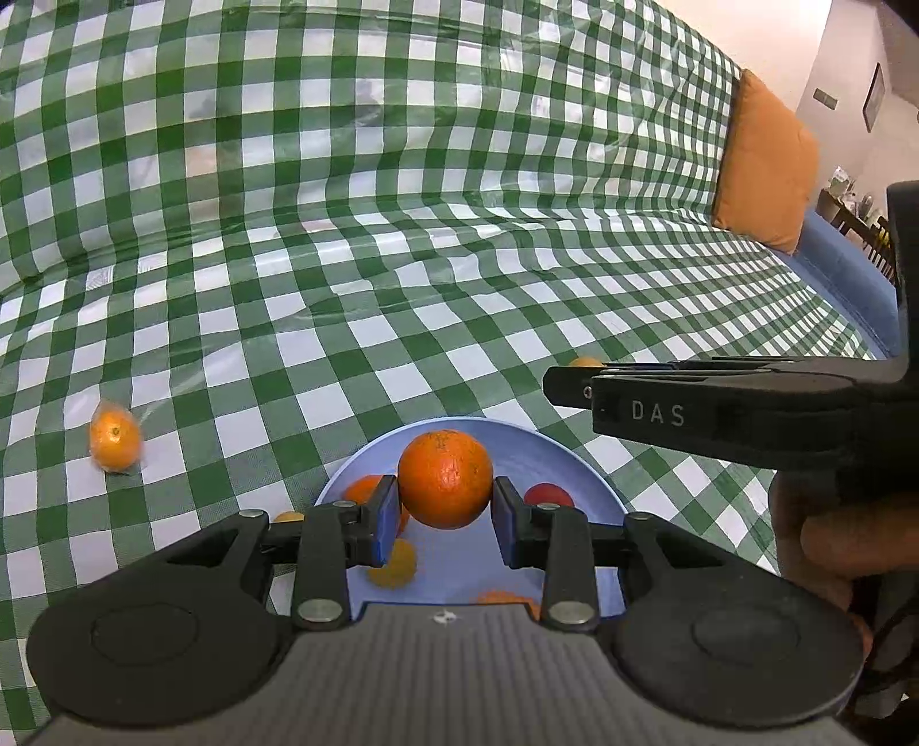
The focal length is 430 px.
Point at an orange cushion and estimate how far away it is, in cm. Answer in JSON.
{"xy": [767, 177], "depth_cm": 74.5}
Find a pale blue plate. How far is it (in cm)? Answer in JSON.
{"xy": [460, 566], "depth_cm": 23.2}
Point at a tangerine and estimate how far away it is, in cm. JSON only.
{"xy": [445, 467], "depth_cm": 13.8}
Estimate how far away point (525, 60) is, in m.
0.43
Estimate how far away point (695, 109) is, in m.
0.64
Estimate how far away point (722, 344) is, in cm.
46.9
